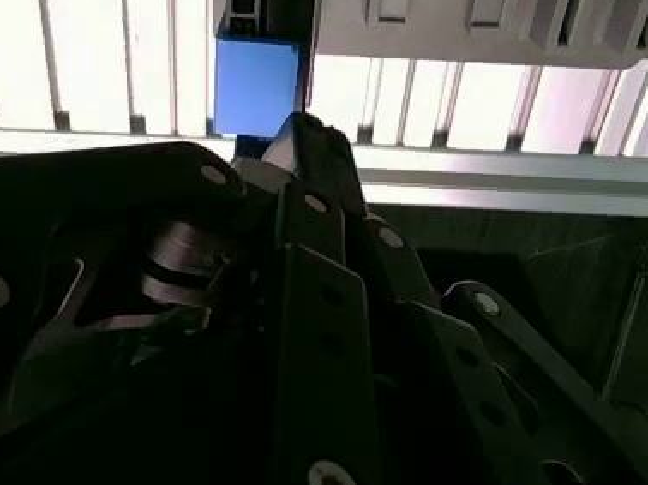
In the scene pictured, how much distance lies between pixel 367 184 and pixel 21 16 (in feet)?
0.646

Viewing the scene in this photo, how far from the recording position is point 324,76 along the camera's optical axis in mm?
337

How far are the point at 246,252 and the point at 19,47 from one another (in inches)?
10.40

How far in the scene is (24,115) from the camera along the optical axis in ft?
1.114

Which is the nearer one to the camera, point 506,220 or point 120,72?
point 120,72

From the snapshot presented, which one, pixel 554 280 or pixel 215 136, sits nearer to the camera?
pixel 215 136

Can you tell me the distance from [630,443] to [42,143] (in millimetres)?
324

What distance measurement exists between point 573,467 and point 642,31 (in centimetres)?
25.7

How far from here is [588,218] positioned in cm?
138.3

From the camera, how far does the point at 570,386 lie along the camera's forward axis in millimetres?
111

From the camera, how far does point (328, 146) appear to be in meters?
0.151

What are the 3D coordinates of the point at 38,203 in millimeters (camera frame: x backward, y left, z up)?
(-87, 38, 5)

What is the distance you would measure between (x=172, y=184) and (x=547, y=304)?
58.71 inches

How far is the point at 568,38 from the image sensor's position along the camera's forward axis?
0.304 meters

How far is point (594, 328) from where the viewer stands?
5.072 ft

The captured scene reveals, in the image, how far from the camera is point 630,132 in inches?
14.42

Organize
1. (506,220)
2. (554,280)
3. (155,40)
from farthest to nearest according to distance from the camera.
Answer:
(554,280)
(506,220)
(155,40)

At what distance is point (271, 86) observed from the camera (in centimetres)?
17.1

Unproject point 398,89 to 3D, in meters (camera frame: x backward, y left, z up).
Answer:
(-0.344, -0.037, 0.077)

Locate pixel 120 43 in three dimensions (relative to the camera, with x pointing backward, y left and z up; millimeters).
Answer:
(-320, 99, 97)

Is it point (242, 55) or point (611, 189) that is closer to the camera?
point (242, 55)

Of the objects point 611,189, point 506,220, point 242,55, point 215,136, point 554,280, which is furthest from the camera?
point 554,280

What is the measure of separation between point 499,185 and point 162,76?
191mm
